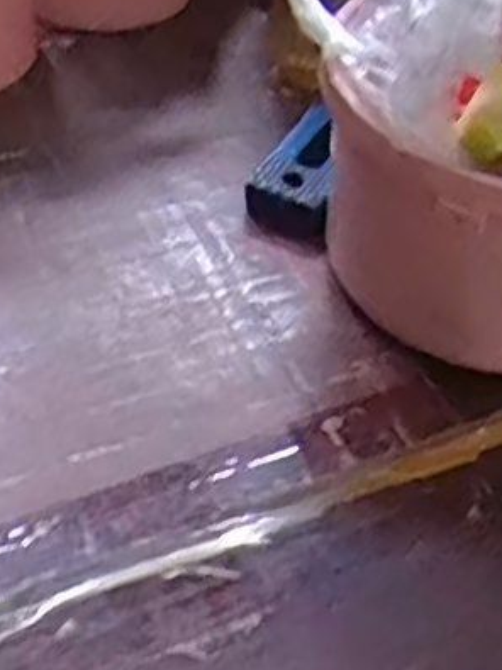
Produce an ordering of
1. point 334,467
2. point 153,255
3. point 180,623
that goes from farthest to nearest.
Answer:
point 153,255 → point 334,467 → point 180,623

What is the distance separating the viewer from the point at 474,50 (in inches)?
17.72

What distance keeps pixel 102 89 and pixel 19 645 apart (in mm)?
419

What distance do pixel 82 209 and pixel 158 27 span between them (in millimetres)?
215

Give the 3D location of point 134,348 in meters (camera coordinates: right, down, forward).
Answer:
(-0.060, 0.007, 0.550)

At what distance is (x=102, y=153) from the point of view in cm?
67.7

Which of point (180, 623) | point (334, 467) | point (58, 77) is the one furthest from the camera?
point (58, 77)

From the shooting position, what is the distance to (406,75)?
453 mm

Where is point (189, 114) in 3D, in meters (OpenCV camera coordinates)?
(-0.042, -0.151, 0.714)

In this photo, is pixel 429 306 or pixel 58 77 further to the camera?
pixel 58 77

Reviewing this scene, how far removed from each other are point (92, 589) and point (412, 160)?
23.0 centimetres

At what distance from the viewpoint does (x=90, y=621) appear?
0.44 m

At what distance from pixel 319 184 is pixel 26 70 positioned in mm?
246

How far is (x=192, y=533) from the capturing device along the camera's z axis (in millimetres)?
475

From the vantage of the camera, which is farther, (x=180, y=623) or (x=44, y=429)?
(x=44, y=429)

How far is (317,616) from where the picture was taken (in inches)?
17.67

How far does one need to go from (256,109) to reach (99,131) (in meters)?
0.11

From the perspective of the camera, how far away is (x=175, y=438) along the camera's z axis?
0.51 meters

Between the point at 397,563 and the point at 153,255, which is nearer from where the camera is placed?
the point at 397,563

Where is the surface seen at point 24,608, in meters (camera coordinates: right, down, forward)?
(-0.092, 0.111, 0.442)

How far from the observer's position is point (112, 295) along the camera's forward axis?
0.58 meters

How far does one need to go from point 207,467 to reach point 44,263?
0.569ft

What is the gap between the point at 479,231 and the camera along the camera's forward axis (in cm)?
46.4
